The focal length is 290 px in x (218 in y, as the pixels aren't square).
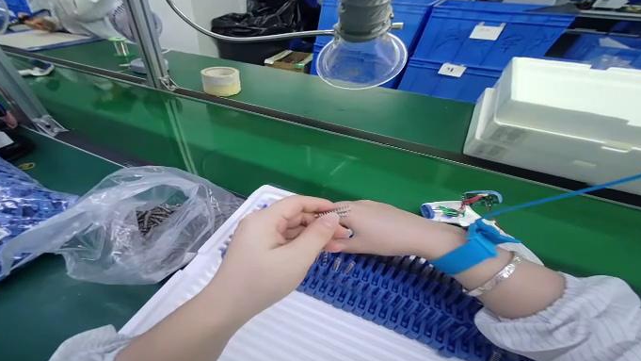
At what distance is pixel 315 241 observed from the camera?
0.625 feet

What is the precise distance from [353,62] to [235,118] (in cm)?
40.4

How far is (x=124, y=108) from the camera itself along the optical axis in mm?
1550

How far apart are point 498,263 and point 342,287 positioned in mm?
146

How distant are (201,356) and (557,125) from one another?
0.642 metres

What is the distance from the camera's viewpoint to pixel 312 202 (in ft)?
0.700

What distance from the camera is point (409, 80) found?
71.22 inches

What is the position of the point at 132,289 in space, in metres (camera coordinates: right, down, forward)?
(-0.220, 0.171, 0.301)

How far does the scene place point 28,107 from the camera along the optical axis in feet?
1.582

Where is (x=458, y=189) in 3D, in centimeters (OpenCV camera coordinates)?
(31.1, 2.9, 77.2)

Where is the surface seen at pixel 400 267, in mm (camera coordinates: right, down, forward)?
(81, 126, 337)

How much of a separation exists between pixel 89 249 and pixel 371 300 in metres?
0.312

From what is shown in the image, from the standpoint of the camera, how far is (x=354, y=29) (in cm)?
51.3

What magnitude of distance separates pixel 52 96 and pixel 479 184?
1.362 m

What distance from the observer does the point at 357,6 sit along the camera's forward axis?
0.456 m

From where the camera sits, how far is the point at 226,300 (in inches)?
6.44

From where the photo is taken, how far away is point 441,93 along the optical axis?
1.819 m
